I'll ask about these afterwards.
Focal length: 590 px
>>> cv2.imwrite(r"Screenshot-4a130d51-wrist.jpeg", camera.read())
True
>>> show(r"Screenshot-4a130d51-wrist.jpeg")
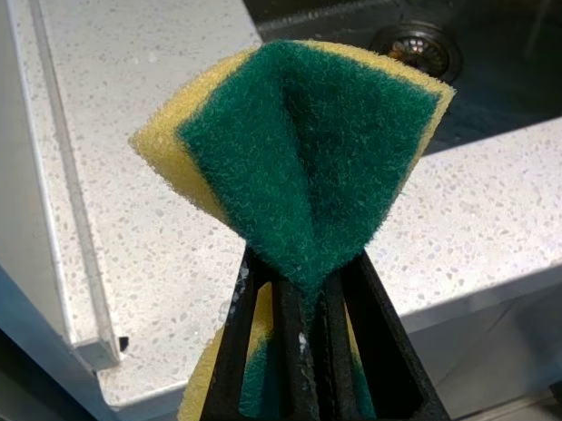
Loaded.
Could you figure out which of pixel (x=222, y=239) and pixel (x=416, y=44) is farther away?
pixel (x=416, y=44)
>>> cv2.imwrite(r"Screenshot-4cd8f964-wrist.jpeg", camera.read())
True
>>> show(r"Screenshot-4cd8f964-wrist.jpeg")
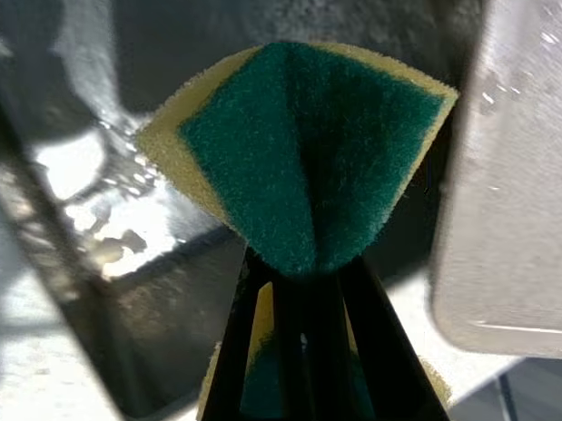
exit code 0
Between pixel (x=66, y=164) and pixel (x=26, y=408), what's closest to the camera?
pixel (x=26, y=408)
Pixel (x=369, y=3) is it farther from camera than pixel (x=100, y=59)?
yes
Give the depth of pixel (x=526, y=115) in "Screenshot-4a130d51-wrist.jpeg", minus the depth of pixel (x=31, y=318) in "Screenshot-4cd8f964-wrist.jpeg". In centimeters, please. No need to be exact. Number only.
45
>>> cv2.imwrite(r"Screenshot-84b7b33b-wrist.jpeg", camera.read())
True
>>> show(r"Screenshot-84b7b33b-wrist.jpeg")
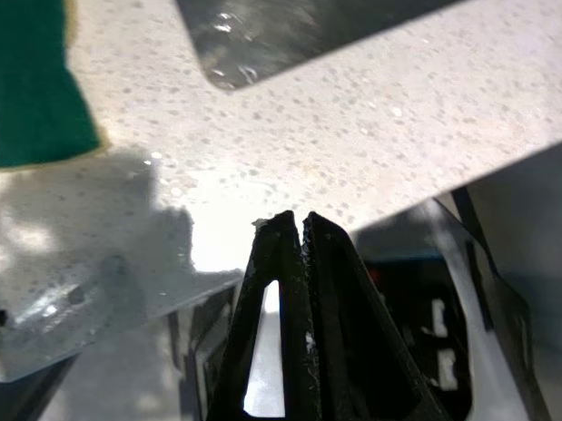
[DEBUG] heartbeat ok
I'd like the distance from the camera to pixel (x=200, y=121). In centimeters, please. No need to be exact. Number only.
33
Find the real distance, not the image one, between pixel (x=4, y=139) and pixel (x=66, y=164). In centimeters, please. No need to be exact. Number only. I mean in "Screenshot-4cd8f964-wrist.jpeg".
5
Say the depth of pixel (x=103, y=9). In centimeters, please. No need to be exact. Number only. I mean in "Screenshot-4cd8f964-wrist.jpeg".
48
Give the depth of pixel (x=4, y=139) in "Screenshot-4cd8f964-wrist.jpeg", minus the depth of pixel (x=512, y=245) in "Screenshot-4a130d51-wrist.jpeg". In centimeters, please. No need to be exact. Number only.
8
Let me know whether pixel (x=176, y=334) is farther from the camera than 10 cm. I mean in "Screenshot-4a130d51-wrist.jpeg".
yes
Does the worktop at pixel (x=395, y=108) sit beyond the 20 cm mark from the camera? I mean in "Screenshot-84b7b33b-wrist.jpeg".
yes
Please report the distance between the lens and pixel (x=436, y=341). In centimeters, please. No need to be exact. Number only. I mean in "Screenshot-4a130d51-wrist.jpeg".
42
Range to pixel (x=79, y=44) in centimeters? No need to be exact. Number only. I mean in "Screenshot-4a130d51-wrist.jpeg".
45
